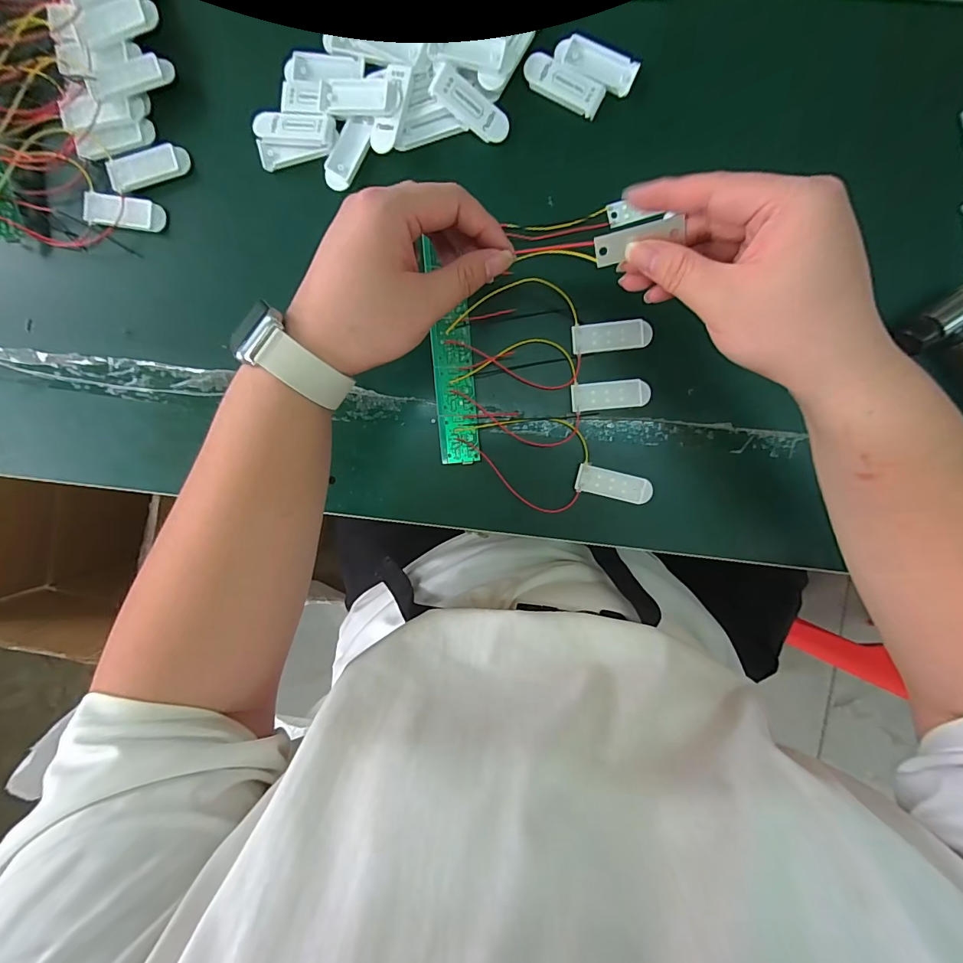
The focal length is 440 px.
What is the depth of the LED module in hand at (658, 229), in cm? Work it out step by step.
Endpoints: (594, 255), (685, 223)
True size ≈ 5.3 cm
Size in pixels = √((685 − 594)² + (255 − 223)²) = 96 px
Depth = focal length × true size / size in pixels = 440 × 5.3 / 96 = 24.3 cm
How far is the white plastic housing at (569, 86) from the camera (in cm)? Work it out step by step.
Endpoints: (524, 62), (601, 103)
True size ≈ 6.1 cm
Size in pixels = √((601 − 524)² + (103 − 62)²) = 87 px
Depth = focal length × true size / size in pixels = 440 × 6.1 / 87 = 30.9 cm
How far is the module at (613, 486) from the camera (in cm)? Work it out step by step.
Endpoints: (576, 477), (653, 493)
True size ≈ 6.0 cm
Size in pixels = √((653 − 576)² + (493 − 477)²) = 79 px
Depth = focal length × true size / size in pixels = 440 × 6.0 / 79 = 33.4 cm
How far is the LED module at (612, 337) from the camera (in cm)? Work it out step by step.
Endpoints: (571, 341), (653, 332)
True size ≈ 6.0 cm
Size in pixels = √((653 − 571)² + (341 − 332)²) = 82 px
Depth = focal length × true size / size in pixels = 440 × 6.0 / 82 = 32.2 cm
